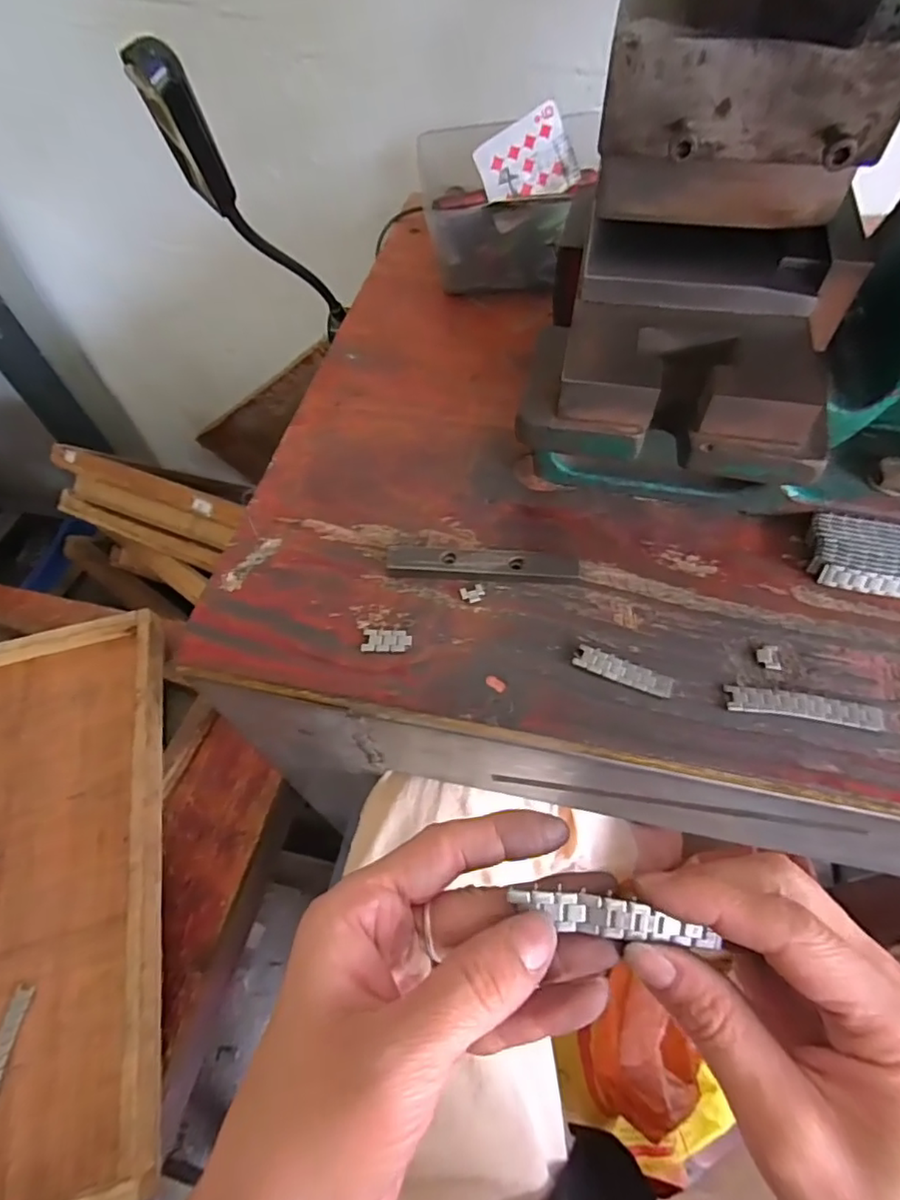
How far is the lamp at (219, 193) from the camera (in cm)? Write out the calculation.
Edges: (132, 43), (330, 342)
Physical span ≈ 21.7 cm
Span in pixels = sqrt((330 - 132)^2 + (342 - 43)^2) = 359 px
Focal length ≈ 590 px
Distance from the camera = focal length * physical span / span in pixels = 590 * 21.7 / 359 = 35.7 cm
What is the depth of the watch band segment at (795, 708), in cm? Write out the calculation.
Edges: (725, 696), (886, 719)
Physical span ≈ 7.5 cm
Span in pixels = sqrt((886 - 725)^2 + (719 - 696)^2) = 163 px
Distance from the camera = focal length * physical span / span in pixels = 590 * 7.5 / 163 = 27.1 cm
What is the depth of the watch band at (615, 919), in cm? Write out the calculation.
Edges: (509, 902), (719, 936)
Physical span ≈ 6.4 cm
Span in pixels = sqrt((719 - 509)^2 + (936 - 902)^2) = 213 px
Distance from the camera = focal length * physical span / span in pixels = 590 * 6.4 / 213 = 17.7 cm
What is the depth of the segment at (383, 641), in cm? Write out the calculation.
Edges: (362, 641), (412, 643)
Physical span ≈ 2.5 cm
Span in pixels = sqrt((412 - 362)^2 + (643 - 641)^2) = 50 px
Distance from the camera = focal length * physical span / span in pixels = 590 * 2.5 / 50 = 29.5 cm
